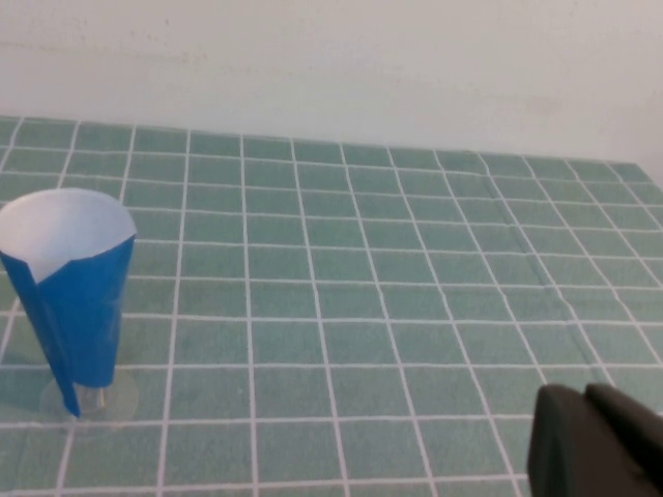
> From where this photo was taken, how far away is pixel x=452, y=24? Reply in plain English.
About 55.1 centimeters from the camera.
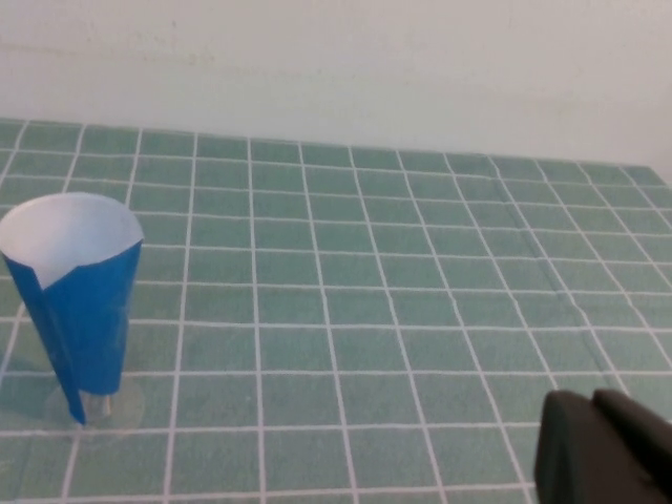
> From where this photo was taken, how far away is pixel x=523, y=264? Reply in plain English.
About 51.8 centimeters from the camera.
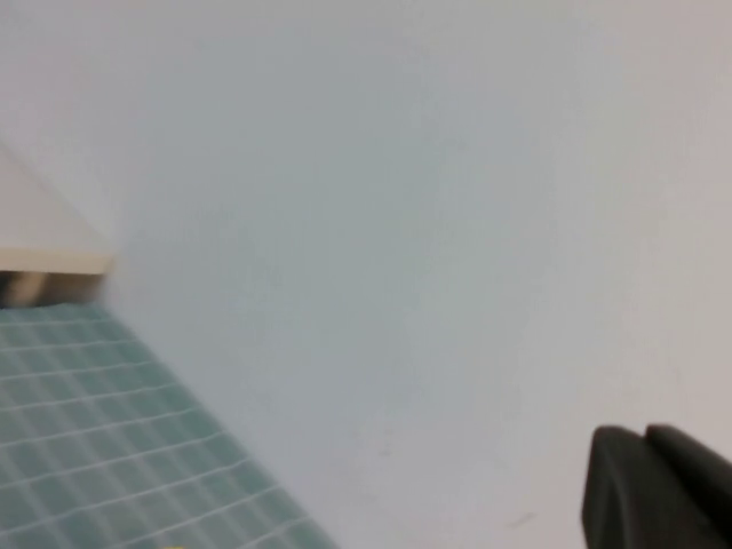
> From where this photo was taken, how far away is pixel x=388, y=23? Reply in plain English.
About 61.1 centimeters from the camera.
